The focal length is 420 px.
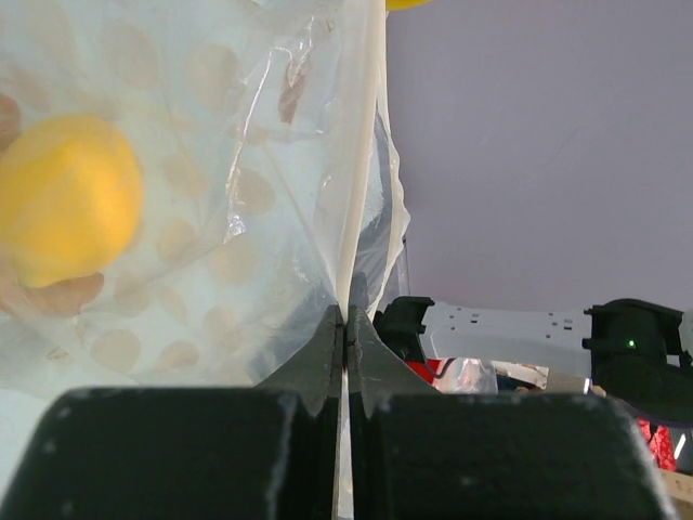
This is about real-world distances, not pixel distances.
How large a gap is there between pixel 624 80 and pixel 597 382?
0.434 meters

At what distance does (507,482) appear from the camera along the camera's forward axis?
30mm

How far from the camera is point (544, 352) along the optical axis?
0.462 metres

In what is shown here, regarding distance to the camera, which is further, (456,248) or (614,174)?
(456,248)

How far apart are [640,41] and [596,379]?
0.458 metres

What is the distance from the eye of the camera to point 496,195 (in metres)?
0.757

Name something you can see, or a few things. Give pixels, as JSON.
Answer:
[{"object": "yellow lemon", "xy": [65, 199]}, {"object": "zip-top bag", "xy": [218, 163]}, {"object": "pale zipper", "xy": [363, 152]}]

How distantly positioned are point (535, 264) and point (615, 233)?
142 mm

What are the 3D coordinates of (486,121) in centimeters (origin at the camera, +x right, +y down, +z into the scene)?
(23.1, -21.7, 70.0)

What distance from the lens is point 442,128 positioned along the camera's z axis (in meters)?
0.734

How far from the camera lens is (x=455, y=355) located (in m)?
0.525

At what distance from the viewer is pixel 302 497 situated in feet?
0.151

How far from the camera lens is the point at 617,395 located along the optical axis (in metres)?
0.424

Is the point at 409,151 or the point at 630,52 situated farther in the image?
the point at 409,151

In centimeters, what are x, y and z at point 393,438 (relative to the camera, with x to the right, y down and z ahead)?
(0.4, 1.5, 3.3)

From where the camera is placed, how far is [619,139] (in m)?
0.635

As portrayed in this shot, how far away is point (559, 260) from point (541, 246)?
4.1 centimetres

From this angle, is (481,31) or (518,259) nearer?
(481,31)
